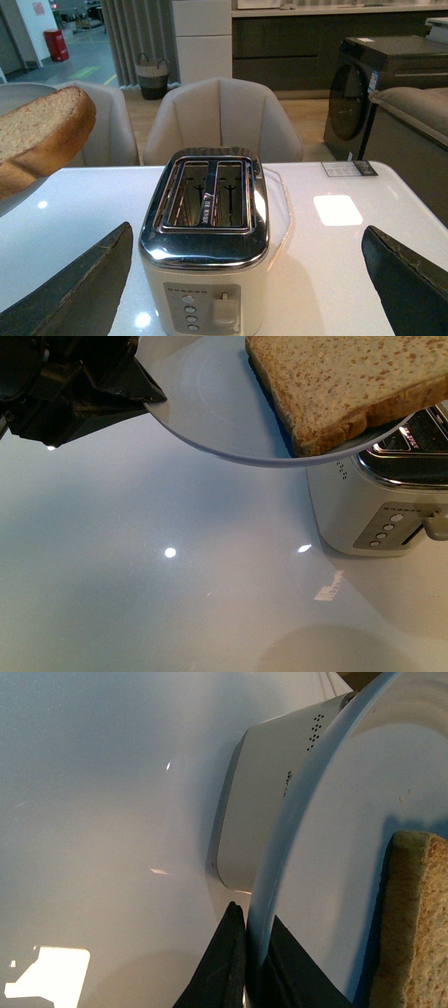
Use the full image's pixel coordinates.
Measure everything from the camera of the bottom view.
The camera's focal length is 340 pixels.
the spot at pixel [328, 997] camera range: 6.6 cm
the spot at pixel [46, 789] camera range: 33.0 cm
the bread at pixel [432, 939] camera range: 13.3 cm
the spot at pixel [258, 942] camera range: 8.1 cm
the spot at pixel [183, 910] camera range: 42.9 cm
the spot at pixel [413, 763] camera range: 14.8 cm
